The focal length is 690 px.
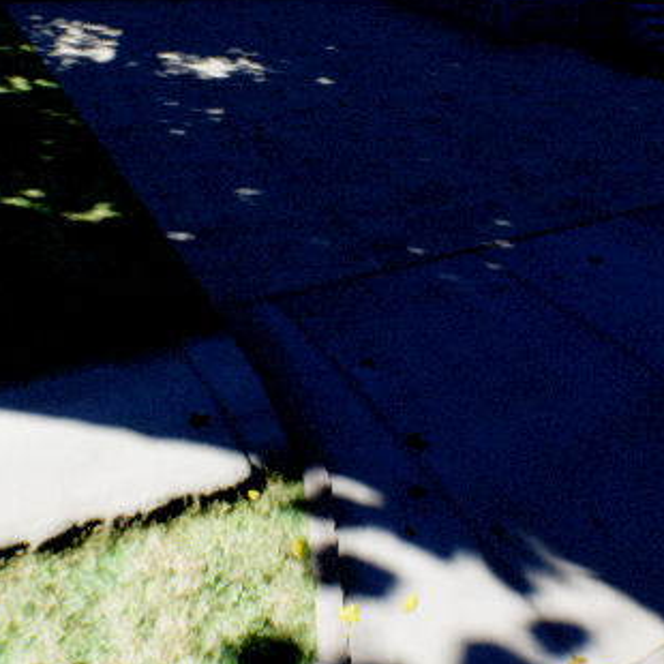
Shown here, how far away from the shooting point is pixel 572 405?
4.93 metres

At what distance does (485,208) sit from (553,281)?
136 centimetres

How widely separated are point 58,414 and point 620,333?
13.8 ft

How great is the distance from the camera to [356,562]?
12.4 feet

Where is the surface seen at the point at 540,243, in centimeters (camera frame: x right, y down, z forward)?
(199, -91, 679)

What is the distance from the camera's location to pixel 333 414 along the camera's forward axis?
14.8ft

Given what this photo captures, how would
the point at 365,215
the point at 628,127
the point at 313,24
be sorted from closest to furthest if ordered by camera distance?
the point at 365,215, the point at 628,127, the point at 313,24

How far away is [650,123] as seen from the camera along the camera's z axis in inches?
400

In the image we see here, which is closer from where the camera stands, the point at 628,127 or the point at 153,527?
the point at 153,527

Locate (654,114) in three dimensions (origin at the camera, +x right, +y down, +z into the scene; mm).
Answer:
(4892, -3376, 10530)

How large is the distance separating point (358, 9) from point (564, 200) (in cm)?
878

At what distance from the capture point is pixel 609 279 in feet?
20.9

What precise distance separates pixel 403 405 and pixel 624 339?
206cm

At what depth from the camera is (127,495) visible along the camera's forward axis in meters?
3.77

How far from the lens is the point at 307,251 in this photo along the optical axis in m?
6.10

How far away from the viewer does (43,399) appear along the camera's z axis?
417 centimetres

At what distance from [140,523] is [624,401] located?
10.9ft

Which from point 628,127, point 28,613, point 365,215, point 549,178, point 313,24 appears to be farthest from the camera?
point 313,24

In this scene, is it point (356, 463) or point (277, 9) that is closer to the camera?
point (356, 463)

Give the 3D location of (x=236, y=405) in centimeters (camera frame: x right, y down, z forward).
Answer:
(-61, 43, 439)

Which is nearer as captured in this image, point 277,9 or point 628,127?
point 628,127

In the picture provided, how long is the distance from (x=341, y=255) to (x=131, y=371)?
7.69 feet

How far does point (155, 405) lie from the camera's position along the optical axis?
4.29 m
